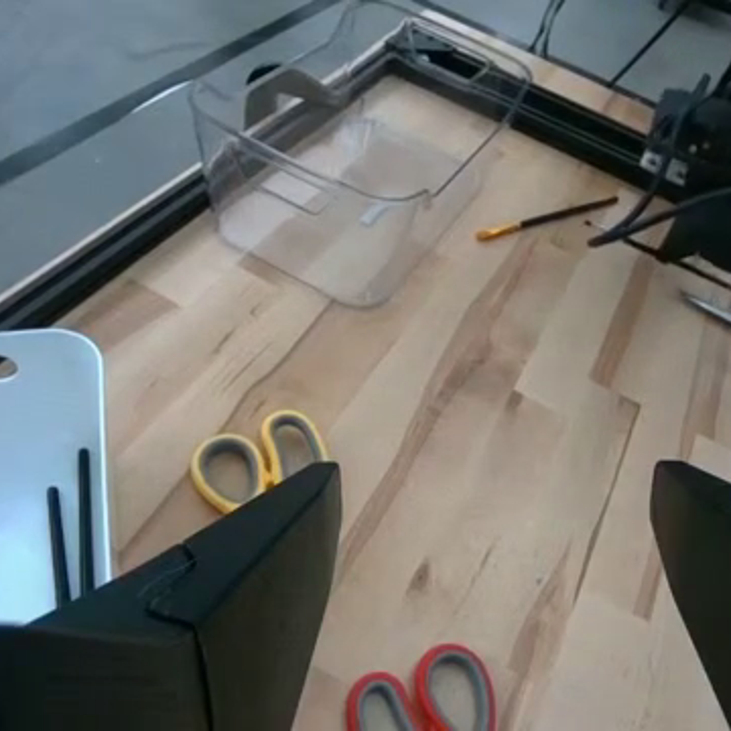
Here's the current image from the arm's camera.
1. If you push the yellow scissors toward the centre of the photo, on which side of it are you, left or right?
left
2. Suppose the yellow scissors is slid to the right in the camera's view while the gripper stays still. Relative to the gripper, is the yellow scissors moving toward it or away from it?
toward it
